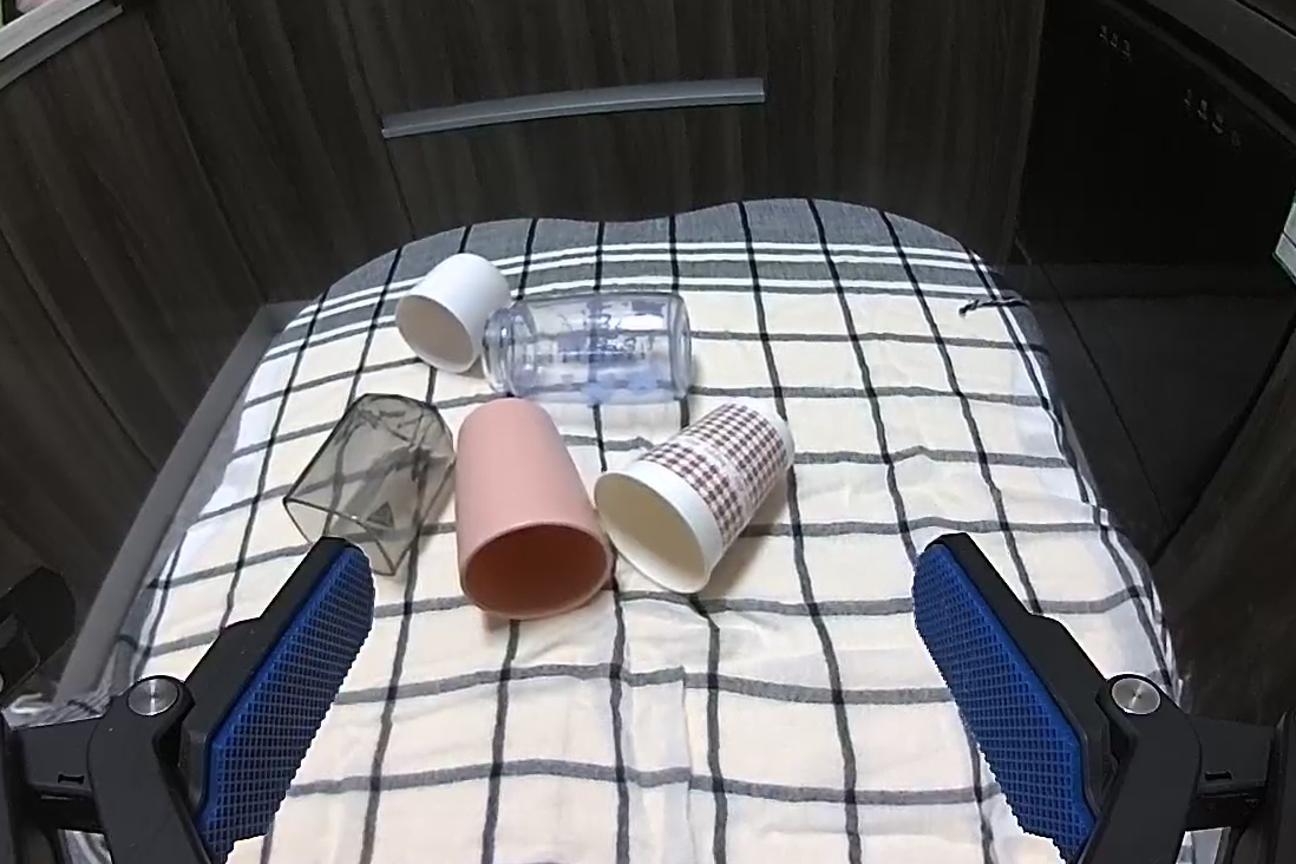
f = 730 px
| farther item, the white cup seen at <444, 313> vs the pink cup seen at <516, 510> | The white cup |
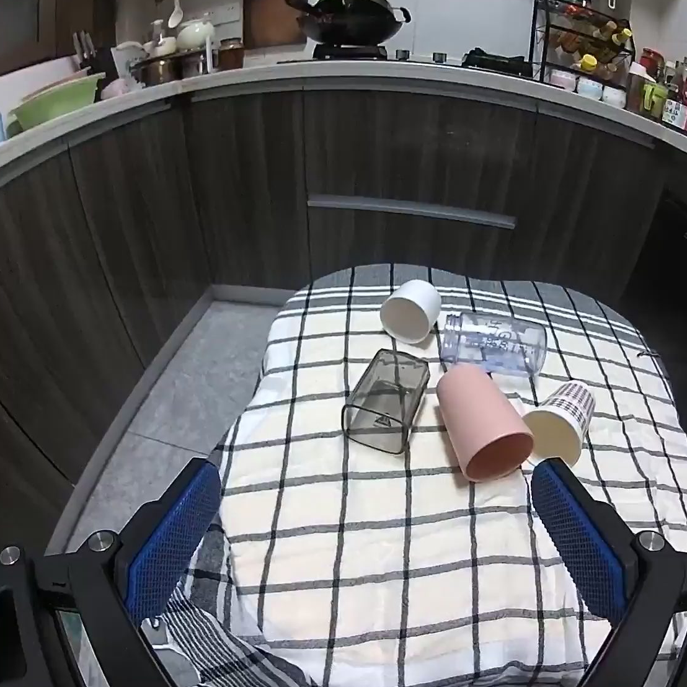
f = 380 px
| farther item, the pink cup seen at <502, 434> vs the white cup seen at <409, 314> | The white cup |
